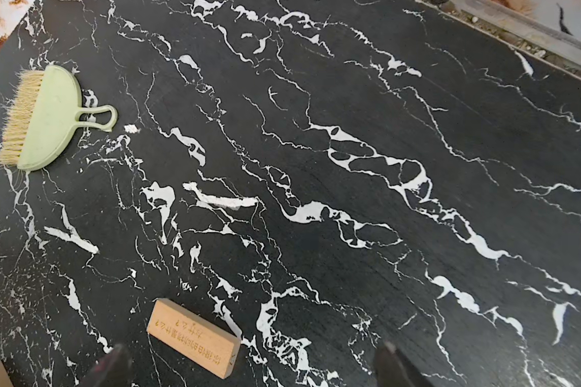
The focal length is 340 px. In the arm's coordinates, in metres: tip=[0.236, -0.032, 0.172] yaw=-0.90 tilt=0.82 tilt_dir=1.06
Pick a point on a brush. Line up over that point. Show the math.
Brush: pixel (46, 118)
Where the gripper would land: (345, 308)
Offset right in the image ~ -0.318 m
Offset up in the image ~ 0.177 m
Image right, in the arm's axes = (cos(yaw), sin(yaw)) = (cos(-0.90), sin(-0.90)) = (0.622, -0.783)
Image up, in the arm's axes = (-sin(yaw), cos(yaw)) = (0.783, 0.622)
Move = offset right * image right + offset up * image up = -0.318 * (0.622, -0.783) + 0.177 * (0.783, 0.622) = (-0.059, 0.359) m
Target = tip + move = (0.236, -0.032) + (-0.059, 0.359) = (0.177, 0.327) m
Distance to move = sqrt((-0.059)**2 + 0.359**2) = 0.364 m
Lined up before the move (within 0.02 m)? 0.364 >= 0.02, so no
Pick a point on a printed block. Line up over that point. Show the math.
Printed block: pixel (194, 338)
Where the gripper would land: (345, 308)
Offset right in the image ~ -0.112 m
Offset up in the image ~ -0.024 m
Image right, in the arm's axes = (cos(yaw), sin(yaw)) = (cos(-0.90), sin(-0.90)) = (0.622, -0.783)
Image up, in the arm's axes = (-sin(yaw), cos(yaw)) = (0.783, 0.622)
Move = offset right * image right + offset up * image up = -0.112 * (0.622, -0.783) + (-0.024) * (0.783, 0.622) = (-0.088, 0.073) m
Target = tip + move = (0.236, -0.032) + (-0.088, 0.073) = (0.148, 0.041) m
Distance to move = sqrt((-0.088)**2 + 0.073**2) = 0.114 m
Lined up before the move (within 0.02 m)? 0.114 >= 0.02, so no
